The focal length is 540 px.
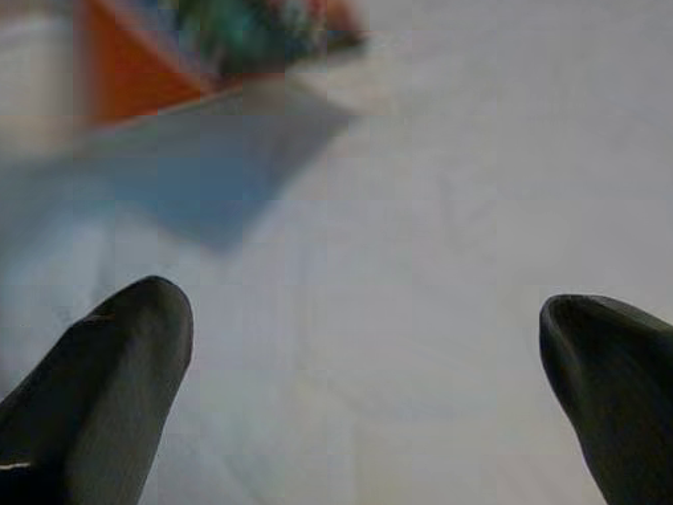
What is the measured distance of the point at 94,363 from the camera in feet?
0.226

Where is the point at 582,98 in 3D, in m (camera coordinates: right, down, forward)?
(0.219, -0.137, 0.485)

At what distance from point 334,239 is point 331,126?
0.365ft

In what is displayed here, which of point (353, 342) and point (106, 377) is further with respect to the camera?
point (353, 342)

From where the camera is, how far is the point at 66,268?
0.956 feet

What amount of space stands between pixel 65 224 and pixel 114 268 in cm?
4.6

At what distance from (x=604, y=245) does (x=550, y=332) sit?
267 mm

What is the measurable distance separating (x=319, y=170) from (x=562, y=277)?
0.521 feet

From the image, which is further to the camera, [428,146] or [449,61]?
[449,61]

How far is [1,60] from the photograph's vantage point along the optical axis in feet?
1.321

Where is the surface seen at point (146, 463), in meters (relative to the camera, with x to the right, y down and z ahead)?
(-0.030, 0.033, 0.084)

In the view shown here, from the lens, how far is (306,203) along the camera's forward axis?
0.323 meters

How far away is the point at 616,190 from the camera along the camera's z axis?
381 millimetres

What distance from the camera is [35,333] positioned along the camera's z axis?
28.5cm

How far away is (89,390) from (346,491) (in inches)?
7.06

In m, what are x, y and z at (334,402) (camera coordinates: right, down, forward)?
(-0.001, 0.067, 0.242)

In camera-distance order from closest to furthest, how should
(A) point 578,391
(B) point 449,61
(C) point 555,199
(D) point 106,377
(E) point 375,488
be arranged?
(D) point 106,377 → (A) point 578,391 → (E) point 375,488 → (C) point 555,199 → (B) point 449,61

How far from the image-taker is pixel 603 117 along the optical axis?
0.464 metres

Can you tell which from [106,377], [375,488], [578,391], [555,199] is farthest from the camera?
[555,199]

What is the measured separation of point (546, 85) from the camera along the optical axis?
49.4 cm

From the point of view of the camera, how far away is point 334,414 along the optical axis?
0.782 ft

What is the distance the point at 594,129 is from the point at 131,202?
14.27 inches

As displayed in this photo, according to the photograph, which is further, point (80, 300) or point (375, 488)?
point (80, 300)
